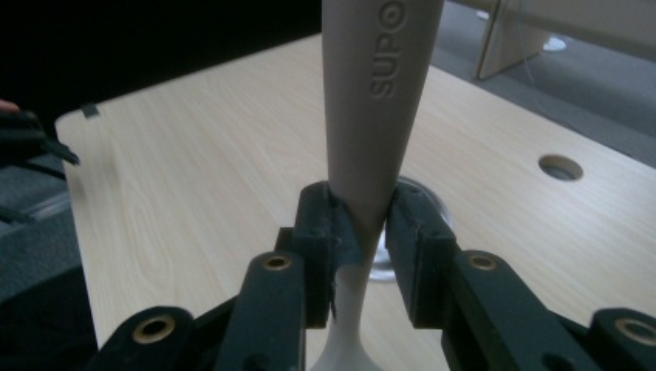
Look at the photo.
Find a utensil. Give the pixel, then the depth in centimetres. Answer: x=379, y=85, 6.7 cm
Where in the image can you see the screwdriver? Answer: This photo doesn't show any screwdriver.
